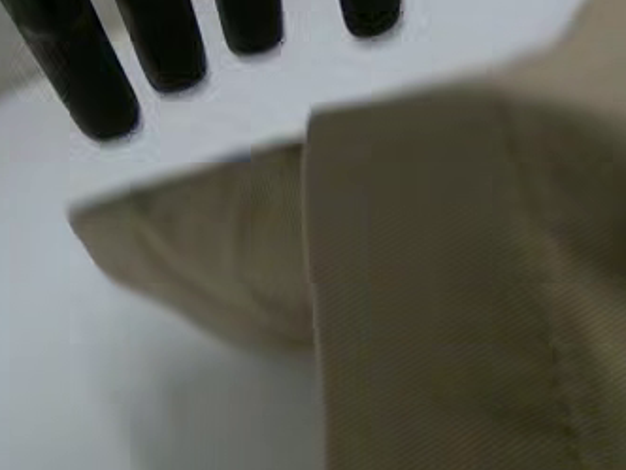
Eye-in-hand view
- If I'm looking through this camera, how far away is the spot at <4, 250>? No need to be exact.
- 0.38 metres
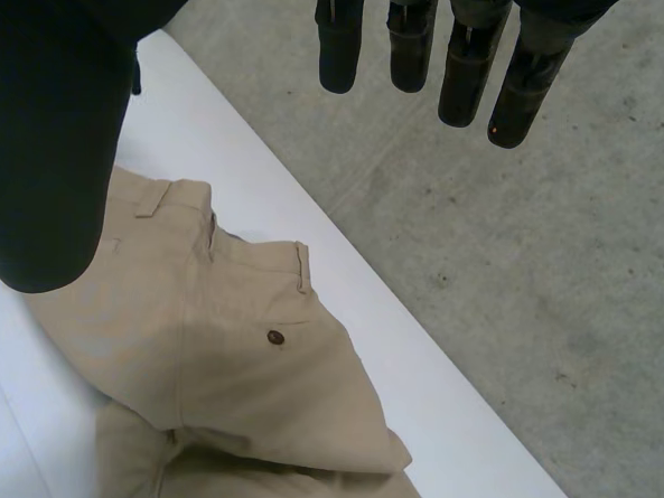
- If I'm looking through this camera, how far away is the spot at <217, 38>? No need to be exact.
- 0.85 metres
